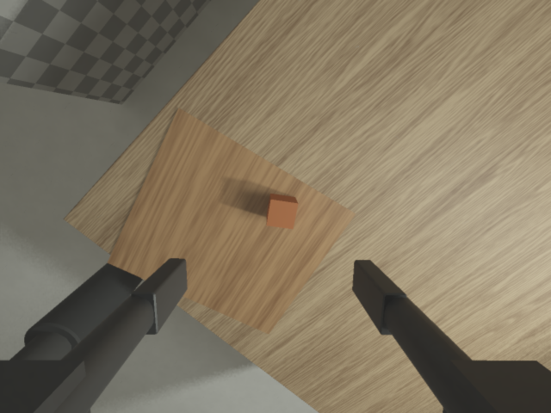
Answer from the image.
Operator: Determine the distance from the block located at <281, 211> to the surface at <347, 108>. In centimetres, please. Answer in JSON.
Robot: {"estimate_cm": 16.5}
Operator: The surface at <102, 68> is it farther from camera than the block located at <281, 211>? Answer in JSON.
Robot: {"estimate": true}
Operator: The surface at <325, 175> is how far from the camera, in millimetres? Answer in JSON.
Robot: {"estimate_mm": 357}
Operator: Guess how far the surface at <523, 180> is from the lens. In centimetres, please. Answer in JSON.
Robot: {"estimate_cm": 37.3}
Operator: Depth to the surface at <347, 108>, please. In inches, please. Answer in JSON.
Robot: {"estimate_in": 13.1}
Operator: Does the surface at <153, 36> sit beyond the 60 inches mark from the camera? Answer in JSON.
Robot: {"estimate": false}
